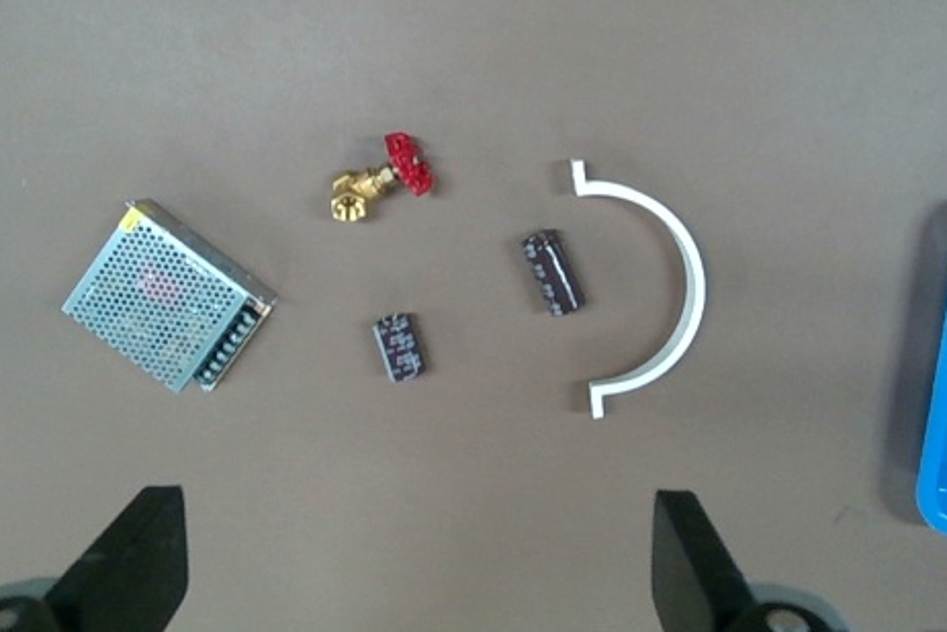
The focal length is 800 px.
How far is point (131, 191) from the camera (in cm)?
62.3
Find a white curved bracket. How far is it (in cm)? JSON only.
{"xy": [588, 189], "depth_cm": 58.9}
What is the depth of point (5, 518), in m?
0.66
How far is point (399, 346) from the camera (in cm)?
60.6
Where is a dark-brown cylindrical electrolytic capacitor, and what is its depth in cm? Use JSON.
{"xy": [559, 287], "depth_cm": 59.7}
